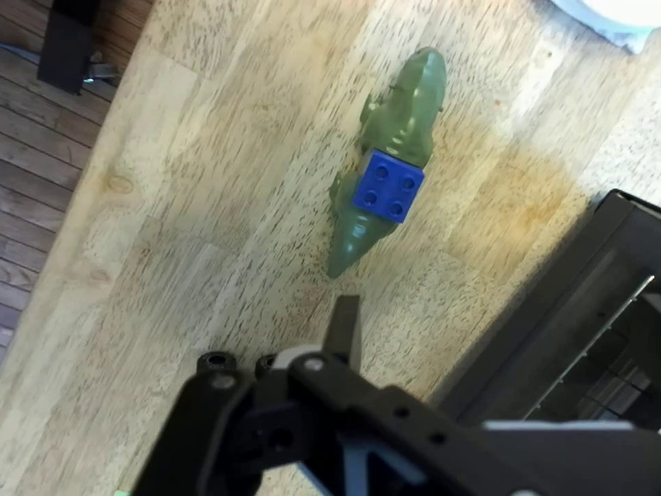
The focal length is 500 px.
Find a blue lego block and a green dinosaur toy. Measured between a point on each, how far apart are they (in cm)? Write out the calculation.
Blue lego block: at (390, 183), depth ≈ 29.1 cm
Green dinosaur toy: at (399, 116), depth ≈ 29.7 cm
Offset across the image ≈ 4.1 cm
Depth offset = 29.7 - 29.1 = 0.6 cm
Straight-line distance = √(offset across the image² + depth offset²) = √(4.1² + 0.6²) = 4.1 cm
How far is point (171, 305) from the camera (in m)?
0.367
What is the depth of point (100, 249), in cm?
34.4
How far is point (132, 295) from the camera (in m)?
0.359
